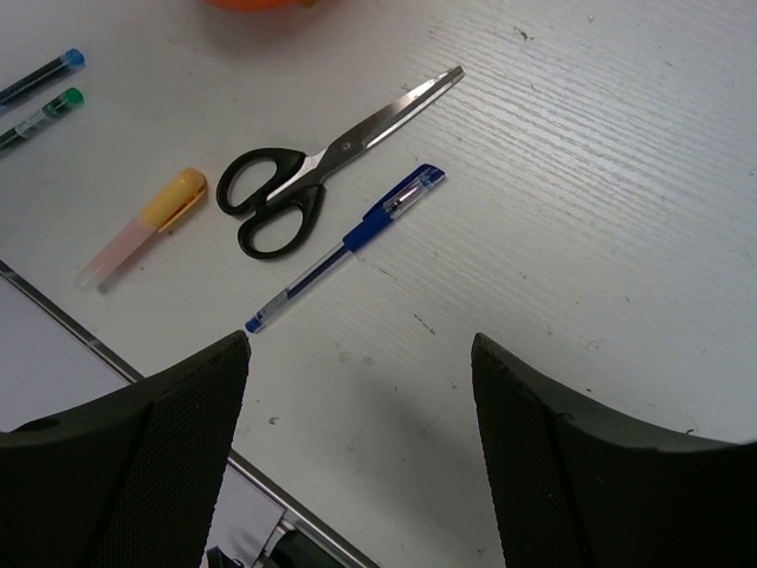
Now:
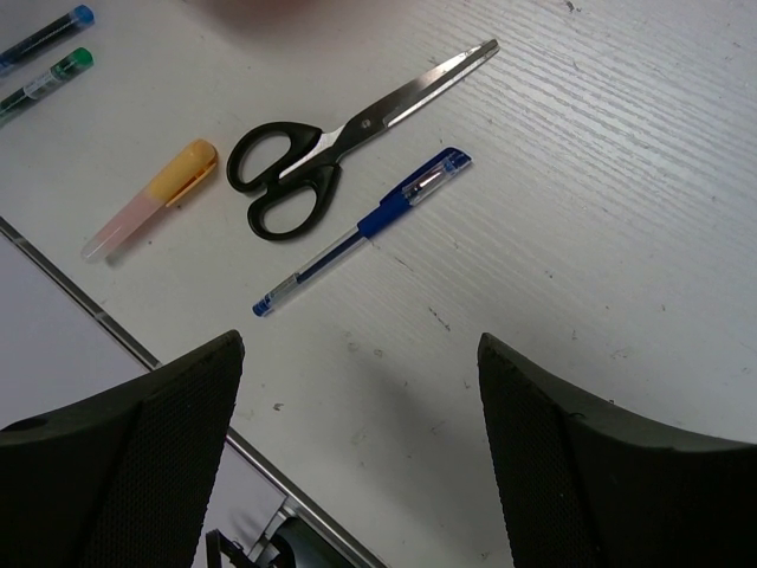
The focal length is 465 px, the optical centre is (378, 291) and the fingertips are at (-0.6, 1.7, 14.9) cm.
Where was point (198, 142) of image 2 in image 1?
[188, 170]
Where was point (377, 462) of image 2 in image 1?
[372, 467]
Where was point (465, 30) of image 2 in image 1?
[432, 59]
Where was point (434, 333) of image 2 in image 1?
[420, 337]
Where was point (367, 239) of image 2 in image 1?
[352, 253]
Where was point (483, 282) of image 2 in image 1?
[463, 286]
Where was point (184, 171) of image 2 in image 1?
[175, 198]
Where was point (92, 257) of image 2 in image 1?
[85, 285]
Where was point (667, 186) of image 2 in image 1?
[621, 189]
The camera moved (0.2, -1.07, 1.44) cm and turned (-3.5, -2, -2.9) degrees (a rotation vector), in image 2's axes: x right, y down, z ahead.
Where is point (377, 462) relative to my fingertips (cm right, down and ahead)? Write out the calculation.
Match in image 1: (372, 467)
Lens distortion: small
With the camera's turn undone = (372, 467) rotated by (3.5, 2, 2.9) degrees = (380, 435)
Disparity in y = 435 - 462 = -27 px
Pixels from centre = 435 - 291 = 144 px
Depth = (focal length × move down - pixels from centre × move ahead) / disparity = (465 × (-1.07) - 144 × 1.44) / (-27) = (-497.55 - 207.36) / (-27) = -704.91 / (-27) = 26.1 cm
Right of the camera = (x - centre x) × depth / focal length = (377 - 378) × 26.1 / 465 = -0.1 cm
Down from the camera = (y - centre y) × depth / focal length = (462 - 291) × 26.1 / 465 = 9.6 cm
From the fingertips = (right, down, depth) - fingertips = (-0.1, 9.6, 26.1) - (-0.6, 1.7, 14.9) = (0.5, 7.9, 11.2) cm
Between the fingers? no
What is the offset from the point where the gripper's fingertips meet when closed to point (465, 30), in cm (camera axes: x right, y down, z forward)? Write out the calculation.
Match in image 1: (432, 59)
Lens distortion: small
With the camera's turn undone = (432, 59) rotated by (3.5, 2, 2.9) degrees = (463, 25)
Disparity in y = 25 - 30 = -5 px, too small to triangulate
Estimated depth ≈ 21.6 cm
Right of the camera ≈ 4.1 cm
Down from the camera ≈ -12.3 cm
From the fingertips = (right, down, depth) - fingertips = (4.1, -12.3, 21.6) - (-0.6, 1.7, 14.9) = (4.7, -14.0, 6.7) cm
Between the fingers? no
